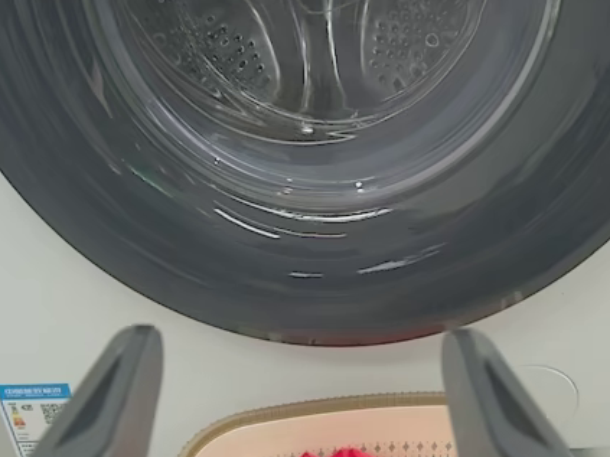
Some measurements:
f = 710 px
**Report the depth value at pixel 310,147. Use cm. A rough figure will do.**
54 cm or so.

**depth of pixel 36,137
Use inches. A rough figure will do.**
Roughly 18 in from the viewpoint.

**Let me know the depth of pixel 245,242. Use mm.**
Roughly 498 mm from the viewpoint.

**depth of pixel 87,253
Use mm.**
Approximately 502 mm.

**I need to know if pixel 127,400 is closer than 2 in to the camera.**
no

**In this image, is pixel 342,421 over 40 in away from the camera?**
no

